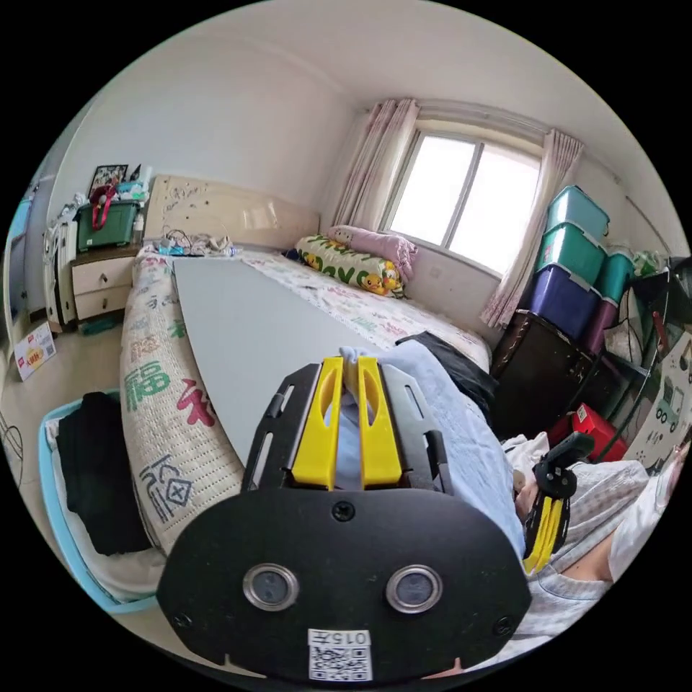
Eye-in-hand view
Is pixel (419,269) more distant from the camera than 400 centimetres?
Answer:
nope
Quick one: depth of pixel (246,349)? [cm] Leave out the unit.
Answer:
47.6
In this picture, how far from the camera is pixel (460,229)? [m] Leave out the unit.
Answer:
2.125
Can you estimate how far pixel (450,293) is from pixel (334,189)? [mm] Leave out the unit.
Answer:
2447
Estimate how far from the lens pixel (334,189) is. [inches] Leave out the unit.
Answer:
103.6
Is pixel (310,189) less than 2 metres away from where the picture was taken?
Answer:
nope
